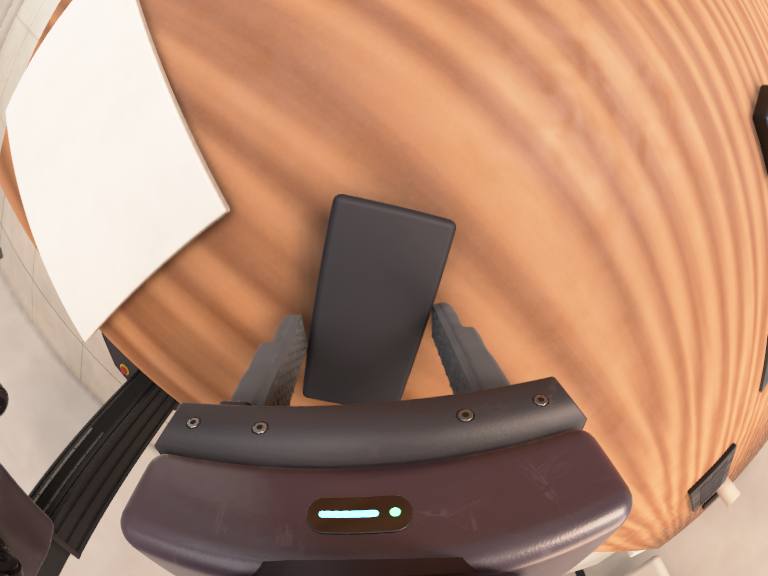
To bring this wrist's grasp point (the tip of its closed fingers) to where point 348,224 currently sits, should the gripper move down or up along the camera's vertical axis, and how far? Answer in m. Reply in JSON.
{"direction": "up", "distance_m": 0.049}

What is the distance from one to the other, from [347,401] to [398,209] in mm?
113

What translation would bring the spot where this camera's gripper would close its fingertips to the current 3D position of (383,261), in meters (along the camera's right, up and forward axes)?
(0.009, 0.033, -0.020)

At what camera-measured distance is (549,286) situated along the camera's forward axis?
177 mm

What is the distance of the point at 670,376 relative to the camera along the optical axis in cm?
21.5

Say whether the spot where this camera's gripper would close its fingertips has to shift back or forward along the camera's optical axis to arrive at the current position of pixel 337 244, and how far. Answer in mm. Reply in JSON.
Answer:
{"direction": "back", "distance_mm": 24}

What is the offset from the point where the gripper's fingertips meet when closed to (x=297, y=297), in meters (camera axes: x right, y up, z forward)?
(-0.043, 0.015, 0.015)

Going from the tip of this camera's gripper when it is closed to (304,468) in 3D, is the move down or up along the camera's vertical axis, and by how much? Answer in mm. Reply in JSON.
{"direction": "down", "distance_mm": 19}

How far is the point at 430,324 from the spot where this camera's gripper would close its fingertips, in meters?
0.04

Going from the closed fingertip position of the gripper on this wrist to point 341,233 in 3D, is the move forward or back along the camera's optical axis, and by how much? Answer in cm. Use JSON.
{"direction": "back", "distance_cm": 2.6}

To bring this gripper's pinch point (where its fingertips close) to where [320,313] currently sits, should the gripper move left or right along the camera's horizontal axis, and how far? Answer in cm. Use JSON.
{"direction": "left", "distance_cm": 2.3}

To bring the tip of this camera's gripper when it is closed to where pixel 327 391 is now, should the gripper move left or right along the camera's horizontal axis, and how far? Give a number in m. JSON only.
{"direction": "left", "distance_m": 0.024}

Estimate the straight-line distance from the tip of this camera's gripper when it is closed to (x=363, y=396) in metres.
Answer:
0.04

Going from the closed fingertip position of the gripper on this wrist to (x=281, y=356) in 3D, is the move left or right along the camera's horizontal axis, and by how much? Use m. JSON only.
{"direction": "left", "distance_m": 0.034}

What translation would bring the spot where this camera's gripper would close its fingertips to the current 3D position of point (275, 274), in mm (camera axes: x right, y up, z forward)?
(-56, 28, 10)

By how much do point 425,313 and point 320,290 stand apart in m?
0.05

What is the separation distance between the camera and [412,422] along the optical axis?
2.61 inches

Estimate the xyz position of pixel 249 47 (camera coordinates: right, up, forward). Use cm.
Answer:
(-7.8, 13.9, 12.4)

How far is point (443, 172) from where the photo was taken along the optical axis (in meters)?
0.15

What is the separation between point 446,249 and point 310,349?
3.46 inches
